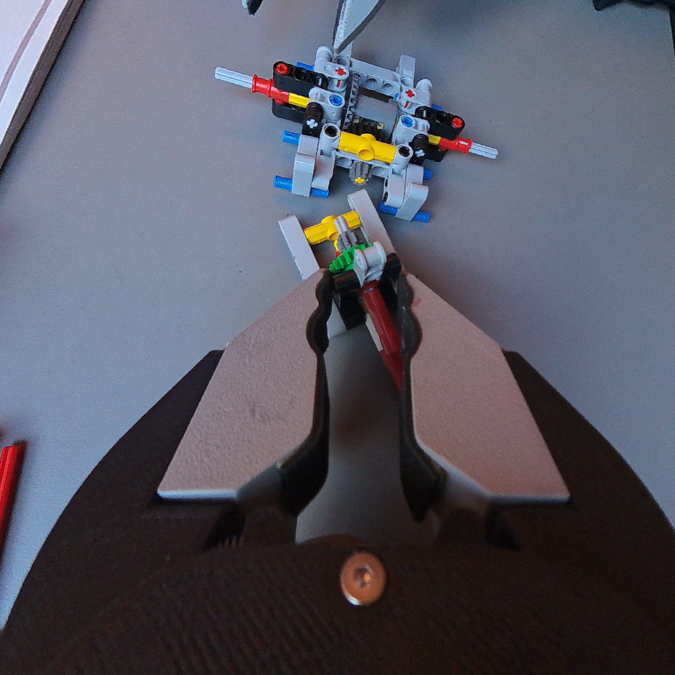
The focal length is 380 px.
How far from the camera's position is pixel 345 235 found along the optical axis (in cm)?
14.9

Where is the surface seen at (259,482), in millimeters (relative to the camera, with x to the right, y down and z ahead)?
(-13, 24, 69)

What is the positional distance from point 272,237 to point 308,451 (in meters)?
0.115

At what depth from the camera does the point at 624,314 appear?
0.597 ft

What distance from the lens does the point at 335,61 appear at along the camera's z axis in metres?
0.170

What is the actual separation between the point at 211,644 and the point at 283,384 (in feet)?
0.152

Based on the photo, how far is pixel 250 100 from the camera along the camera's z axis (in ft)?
0.590

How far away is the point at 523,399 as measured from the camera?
8.0cm

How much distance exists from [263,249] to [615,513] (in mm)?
144

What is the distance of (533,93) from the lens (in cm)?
21.1

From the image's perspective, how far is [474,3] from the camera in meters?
0.222

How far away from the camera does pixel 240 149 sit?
17.3 cm

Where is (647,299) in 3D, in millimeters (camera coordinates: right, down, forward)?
(162, -21, 186)

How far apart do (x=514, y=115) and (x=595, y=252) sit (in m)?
0.091

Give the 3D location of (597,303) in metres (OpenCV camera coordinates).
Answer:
(0.131, -0.018, 0.181)

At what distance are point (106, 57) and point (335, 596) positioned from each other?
0.747 feet

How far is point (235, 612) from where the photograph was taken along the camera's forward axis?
5.0cm
